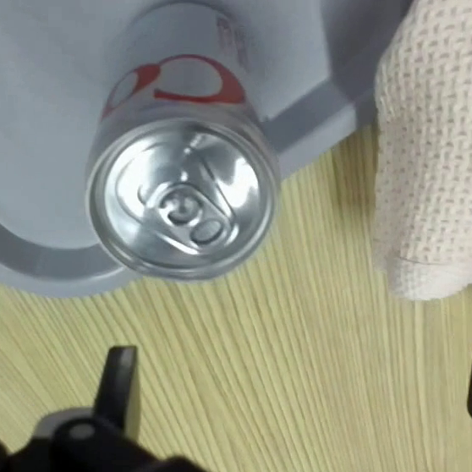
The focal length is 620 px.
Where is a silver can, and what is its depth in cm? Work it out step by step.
Location: (185, 180)
Endpoints: (98, 129), (274, 154)
Apparent span = sqrt((274 - 98)**2 + (154 - 129)**2) = 178 px
True span ~ 4.9 cm
Depth = focal length * true span / apparent span = 620 * 4.9 / 178 = 17.1 cm
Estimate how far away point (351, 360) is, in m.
0.38
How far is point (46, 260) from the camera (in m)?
0.31
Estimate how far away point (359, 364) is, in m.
0.38
